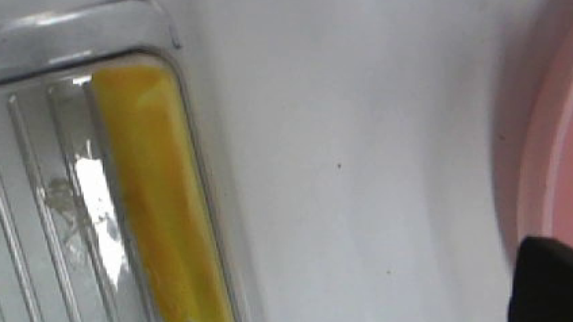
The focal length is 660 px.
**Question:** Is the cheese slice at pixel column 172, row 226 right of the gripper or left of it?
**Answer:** left

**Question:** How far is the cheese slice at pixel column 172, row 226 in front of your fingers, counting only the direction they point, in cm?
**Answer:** 7.2

